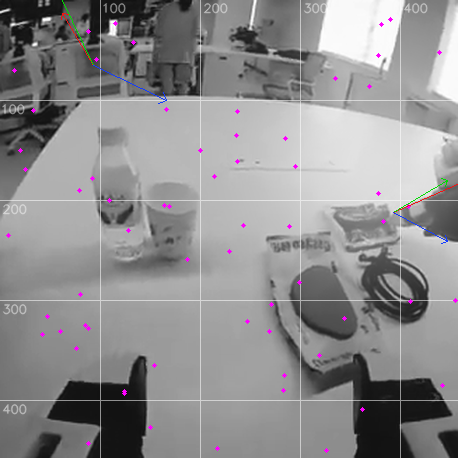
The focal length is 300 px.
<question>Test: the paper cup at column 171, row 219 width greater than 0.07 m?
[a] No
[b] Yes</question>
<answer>a</answer>
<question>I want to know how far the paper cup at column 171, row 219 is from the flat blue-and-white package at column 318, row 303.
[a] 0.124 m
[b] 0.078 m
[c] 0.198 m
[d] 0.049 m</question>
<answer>c</answer>
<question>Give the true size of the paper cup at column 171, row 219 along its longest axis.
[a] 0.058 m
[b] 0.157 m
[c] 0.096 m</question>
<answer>c</answer>
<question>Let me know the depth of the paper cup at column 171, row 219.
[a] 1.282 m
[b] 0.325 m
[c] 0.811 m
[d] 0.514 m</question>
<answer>b</answer>
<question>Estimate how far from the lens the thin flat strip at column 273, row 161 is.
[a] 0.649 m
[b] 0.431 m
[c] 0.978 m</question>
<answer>a</answer>
